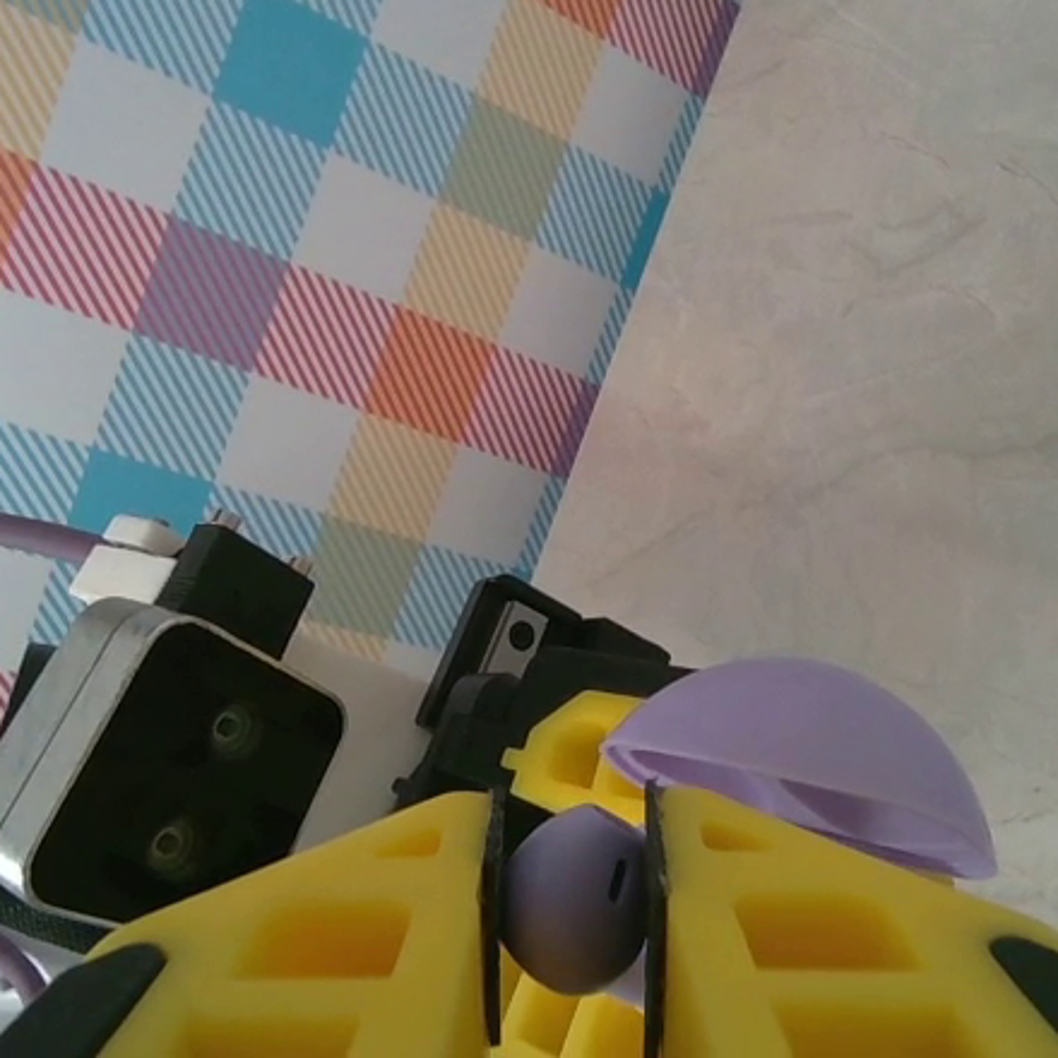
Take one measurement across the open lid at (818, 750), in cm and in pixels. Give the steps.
Physical span: about 4.0 cm
Endpoints: (646, 697), (977, 800)
Span in pixels = sqrt((977 - 646)^2 + (800 - 697)^2) = 347 px
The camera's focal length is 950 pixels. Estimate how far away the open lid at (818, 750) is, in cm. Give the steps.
Distance from the camera = focal length * physical span / span in pixels = 950 * 4.0 / 347 = 11.0 cm
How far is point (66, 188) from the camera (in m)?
0.633
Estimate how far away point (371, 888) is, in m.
0.070
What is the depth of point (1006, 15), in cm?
48.5
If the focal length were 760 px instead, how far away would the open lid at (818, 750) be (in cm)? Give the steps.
Distance from the camera = focal length * physical span / span in pixels = 760 * 4.0 / 347 = 8.8 cm
